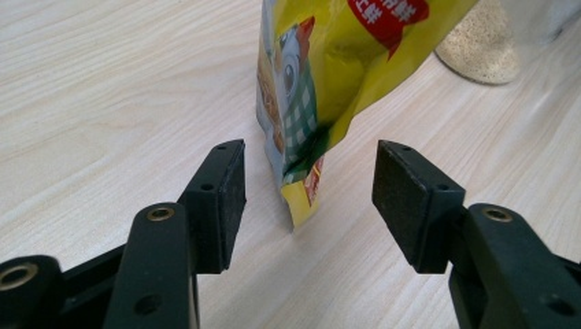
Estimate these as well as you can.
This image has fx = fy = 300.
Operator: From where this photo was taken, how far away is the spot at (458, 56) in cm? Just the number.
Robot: 23.7
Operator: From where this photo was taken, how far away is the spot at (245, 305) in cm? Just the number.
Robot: 13.6
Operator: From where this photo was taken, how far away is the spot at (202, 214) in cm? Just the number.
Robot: 7.6
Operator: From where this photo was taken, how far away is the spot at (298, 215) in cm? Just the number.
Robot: 13.7
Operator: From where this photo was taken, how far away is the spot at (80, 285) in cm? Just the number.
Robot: 6.3
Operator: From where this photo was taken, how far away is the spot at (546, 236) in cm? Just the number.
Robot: 17.6
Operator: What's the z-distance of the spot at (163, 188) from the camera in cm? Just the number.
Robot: 15.9
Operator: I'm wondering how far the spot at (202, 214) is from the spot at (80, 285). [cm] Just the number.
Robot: 2.9
